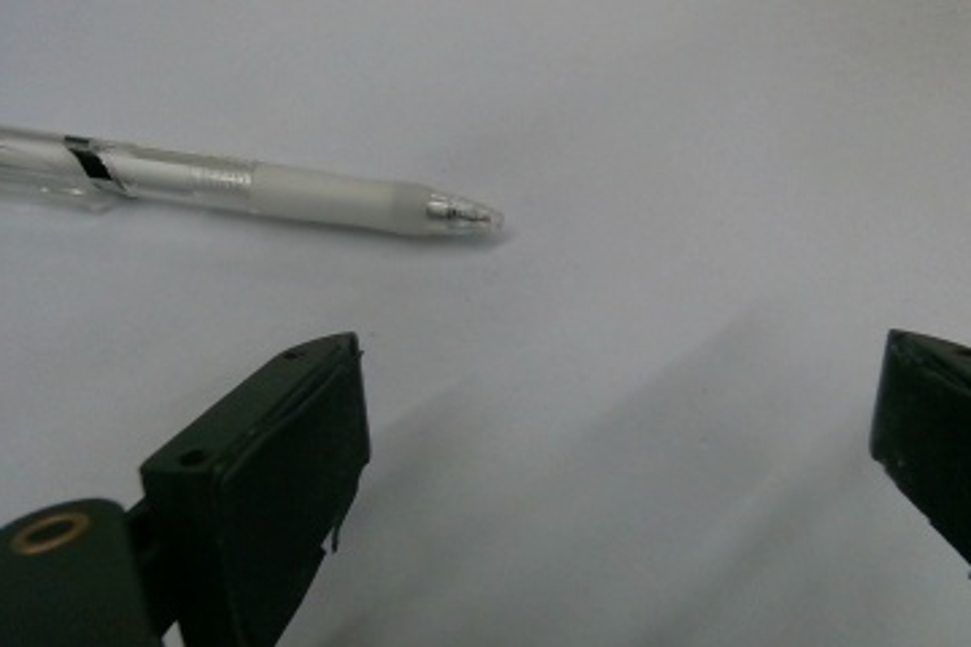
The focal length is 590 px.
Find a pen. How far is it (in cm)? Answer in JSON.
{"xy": [87, 171], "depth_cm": 12.6}
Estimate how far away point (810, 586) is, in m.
0.11
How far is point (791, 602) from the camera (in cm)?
10.5
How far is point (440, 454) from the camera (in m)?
0.11
